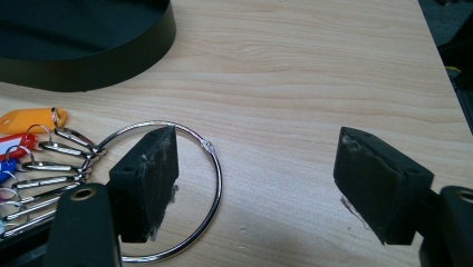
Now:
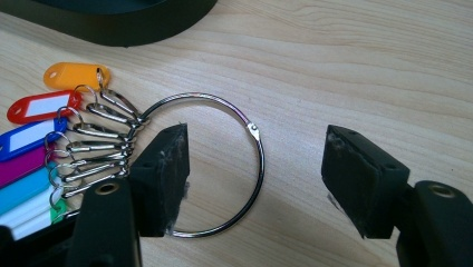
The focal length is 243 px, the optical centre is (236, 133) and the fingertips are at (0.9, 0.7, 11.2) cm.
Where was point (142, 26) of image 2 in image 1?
[99, 69]
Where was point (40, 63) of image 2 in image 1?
out of view
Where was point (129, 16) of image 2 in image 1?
[86, 59]
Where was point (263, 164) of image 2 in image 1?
[220, 178]
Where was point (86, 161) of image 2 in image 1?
[33, 198]
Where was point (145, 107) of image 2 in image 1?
[101, 139]
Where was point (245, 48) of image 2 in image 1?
[197, 81]
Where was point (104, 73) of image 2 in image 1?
[60, 114]
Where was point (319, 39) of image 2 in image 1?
[261, 68]
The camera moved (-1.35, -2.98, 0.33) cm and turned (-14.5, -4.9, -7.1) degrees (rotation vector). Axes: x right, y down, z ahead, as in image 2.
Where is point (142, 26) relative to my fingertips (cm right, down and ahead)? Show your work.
In image 1: (99, 69)
Lens distortion: small
Without the rotation = (99, 69) rotated by (14.5, 4.9, 7.1) degrees = (125, -15)
Parallax in y = -15 − 26 = -41 px
Pixels from centre = -15 − 133 = -148 px
Depth = (focal length × move down − pixels from centre × move ahead) / parallax = (243 × (-2.98) − (-148) × 0.33) / (-41) = (-724.14 − (-48.84)) / (-41) = -675.3 / (-41) = 16.5 cm
Right of the camera = (x − centre x) × depth / focal length = (142 − 236) × 16.5 / 243 = -6.4 cm
Down from the camera = (y − centre y) × depth / focal length = (26 − 133) × 16.5 / 243 = -7.3 cm
Offset = (right, down, depth) − fingertips = (-6.4, -7.3, 16.5) − (0.9, 0.7, 11.2) = (-7.3, -8.0, 5.3) cm
Between the fingers? no
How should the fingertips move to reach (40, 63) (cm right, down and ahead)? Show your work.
In image 1: out of view, so can't triangulate
Estimated depth ≈ 17.7 cm
Right of the camera = (x − centre x) × depth / focal length = (40 − 236) × 17.7 / 243 = -14.3 cm
Down from the camera = (y − centre y) × depth / focal length = (63 − 133) × 17.7 / 243 = -5.1 cm
Offset = (right, down, depth) − fingertips = (-14.3, -5.1, 17.7) − (0.9, 0.7, 11.2) = (-15.2, -5.8, 6.5) cm
Between the fingers? no
